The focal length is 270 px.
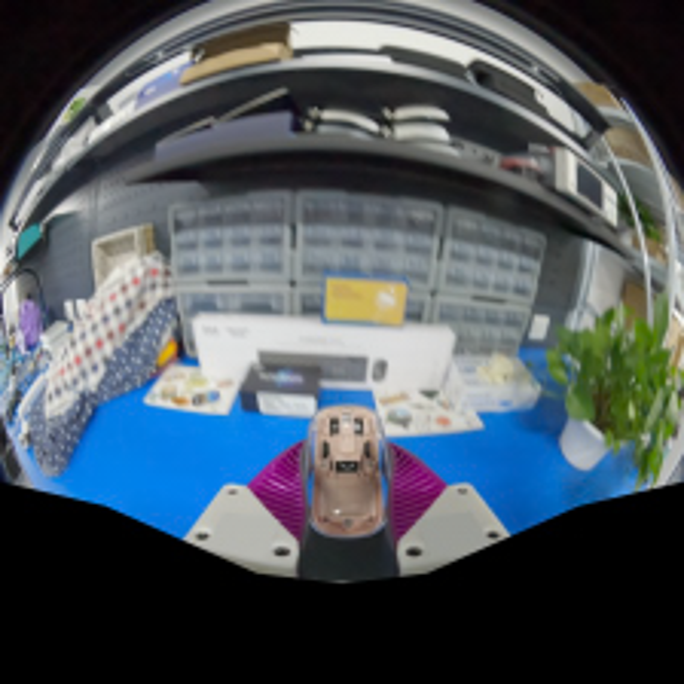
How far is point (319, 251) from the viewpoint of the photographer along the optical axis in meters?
0.501

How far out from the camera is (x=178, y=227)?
0.460 meters

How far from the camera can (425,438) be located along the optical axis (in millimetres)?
442

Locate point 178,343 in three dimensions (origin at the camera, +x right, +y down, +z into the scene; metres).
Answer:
(-0.422, 0.006, 0.595)

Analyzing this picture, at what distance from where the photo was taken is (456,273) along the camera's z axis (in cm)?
51.9

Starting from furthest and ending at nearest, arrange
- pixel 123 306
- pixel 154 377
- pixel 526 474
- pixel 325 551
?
pixel 154 377, pixel 123 306, pixel 526 474, pixel 325 551

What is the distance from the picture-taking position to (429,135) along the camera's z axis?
1.171 feet

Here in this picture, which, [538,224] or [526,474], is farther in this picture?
[538,224]

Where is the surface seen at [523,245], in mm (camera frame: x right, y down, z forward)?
(415, -219, 479)

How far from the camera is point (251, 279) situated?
1.726 feet

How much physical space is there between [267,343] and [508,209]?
73.8 centimetres

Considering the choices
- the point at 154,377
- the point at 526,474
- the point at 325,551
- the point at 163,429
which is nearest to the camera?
the point at 325,551

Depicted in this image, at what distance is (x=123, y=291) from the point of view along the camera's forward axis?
0.445 metres

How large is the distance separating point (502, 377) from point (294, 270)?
48.5 cm

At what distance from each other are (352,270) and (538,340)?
0.762 metres

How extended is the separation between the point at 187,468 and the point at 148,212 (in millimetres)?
730

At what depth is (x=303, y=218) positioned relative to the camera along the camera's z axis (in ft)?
1.530

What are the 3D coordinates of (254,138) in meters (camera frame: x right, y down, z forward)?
(-0.124, -0.285, 0.278)

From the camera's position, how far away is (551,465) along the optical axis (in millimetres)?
343

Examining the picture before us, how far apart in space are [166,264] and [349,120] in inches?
21.37

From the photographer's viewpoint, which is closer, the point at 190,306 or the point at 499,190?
the point at 499,190

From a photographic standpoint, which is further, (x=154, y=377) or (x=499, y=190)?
(x=154, y=377)

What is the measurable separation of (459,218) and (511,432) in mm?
446
